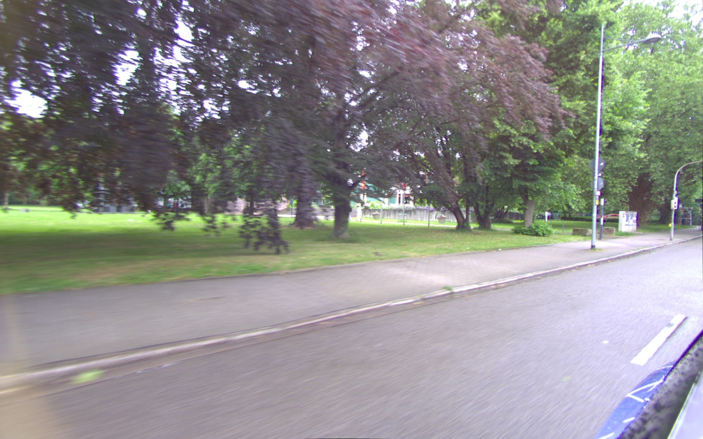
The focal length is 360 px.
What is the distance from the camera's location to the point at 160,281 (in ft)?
21.5

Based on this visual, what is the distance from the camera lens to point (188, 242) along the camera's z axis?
12276mm

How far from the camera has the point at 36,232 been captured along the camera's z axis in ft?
45.6

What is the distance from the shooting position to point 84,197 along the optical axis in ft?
48.0

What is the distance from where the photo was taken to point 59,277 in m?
6.21

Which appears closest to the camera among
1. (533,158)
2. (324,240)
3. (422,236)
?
(324,240)

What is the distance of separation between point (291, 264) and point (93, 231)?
11.3 metres

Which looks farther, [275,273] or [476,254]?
[476,254]

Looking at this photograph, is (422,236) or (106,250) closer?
(106,250)

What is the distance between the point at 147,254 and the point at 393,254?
21.6 ft

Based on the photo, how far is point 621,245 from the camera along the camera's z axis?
1843 centimetres

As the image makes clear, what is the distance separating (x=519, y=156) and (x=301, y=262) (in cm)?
1723

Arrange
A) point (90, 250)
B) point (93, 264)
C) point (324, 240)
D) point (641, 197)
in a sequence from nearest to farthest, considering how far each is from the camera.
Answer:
point (93, 264), point (90, 250), point (324, 240), point (641, 197)

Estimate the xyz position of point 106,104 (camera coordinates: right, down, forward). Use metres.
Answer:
(-3.32, -1.47, 5.01)

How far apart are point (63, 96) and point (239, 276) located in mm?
4117

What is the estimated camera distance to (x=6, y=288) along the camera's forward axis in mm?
5514

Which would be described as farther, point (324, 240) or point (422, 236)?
point (422, 236)

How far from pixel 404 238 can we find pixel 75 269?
12.4m

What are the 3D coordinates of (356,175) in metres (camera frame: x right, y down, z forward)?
(0.37, -1.46, 13.84)

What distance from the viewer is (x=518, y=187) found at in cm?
2142

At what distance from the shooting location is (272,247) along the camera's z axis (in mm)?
11541

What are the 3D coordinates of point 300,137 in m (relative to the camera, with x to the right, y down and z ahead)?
(-1.46, -2.39, 11.49)

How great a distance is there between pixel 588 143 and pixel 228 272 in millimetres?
19754
